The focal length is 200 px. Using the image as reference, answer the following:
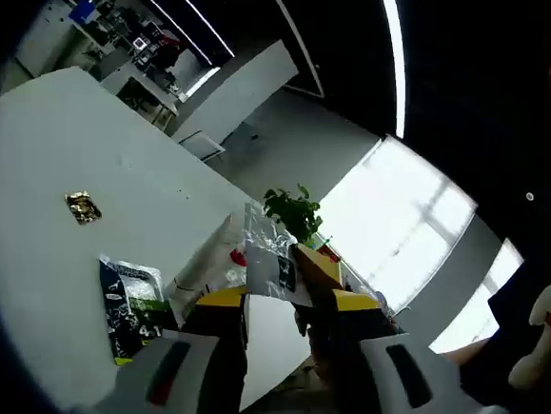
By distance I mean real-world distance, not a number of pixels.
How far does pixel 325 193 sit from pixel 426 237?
1.52m

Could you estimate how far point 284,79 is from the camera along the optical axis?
9.420 ft

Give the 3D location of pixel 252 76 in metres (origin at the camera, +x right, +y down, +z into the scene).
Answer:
(-0.375, -1.948, 2.554)

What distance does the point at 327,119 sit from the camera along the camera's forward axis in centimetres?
313.9

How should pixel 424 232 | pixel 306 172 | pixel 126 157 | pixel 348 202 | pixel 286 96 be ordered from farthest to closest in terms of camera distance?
pixel 286 96, pixel 306 172, pixel 348 202, pixel 424 232, pixel 126 157

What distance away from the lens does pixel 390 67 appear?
1725 mm

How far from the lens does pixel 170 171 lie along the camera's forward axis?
68.3 cm

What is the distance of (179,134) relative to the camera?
100.18 inches

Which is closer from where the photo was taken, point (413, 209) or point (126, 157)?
point (126, 157)

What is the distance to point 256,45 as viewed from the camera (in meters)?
2.51

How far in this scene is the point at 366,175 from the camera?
260.3 centimetres

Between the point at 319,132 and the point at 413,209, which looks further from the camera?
the point at 319,132

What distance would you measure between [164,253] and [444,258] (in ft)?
8.93

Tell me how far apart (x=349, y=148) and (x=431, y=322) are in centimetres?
270.1

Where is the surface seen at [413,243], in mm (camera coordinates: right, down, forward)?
(1699, 465, 2040)

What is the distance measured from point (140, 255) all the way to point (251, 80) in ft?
9.97

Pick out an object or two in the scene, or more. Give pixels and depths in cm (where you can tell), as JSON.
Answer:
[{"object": "white desk", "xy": [66, 145]}, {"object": "white tube", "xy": [208, 264], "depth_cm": 27.6}, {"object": "clear plastic sachet", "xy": [270, 257]}]

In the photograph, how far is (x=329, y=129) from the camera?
10.021 feet
